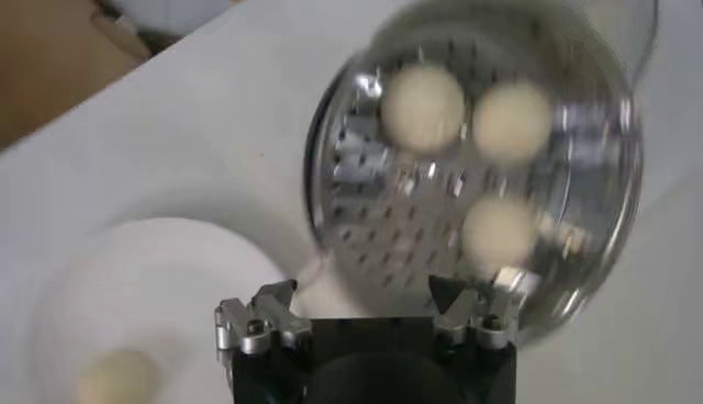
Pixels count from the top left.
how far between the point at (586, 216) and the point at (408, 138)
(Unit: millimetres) 190 mm.
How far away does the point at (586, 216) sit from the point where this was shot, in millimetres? 348 mm.
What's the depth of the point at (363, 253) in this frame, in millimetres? 349 mm.
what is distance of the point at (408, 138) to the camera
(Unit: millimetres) 334 mm.
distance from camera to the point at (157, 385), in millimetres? 459 mm.
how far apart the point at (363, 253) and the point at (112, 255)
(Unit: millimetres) 298 mm.
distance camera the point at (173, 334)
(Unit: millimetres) 457 mm.
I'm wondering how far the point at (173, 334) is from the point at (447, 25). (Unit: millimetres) 472 mm.
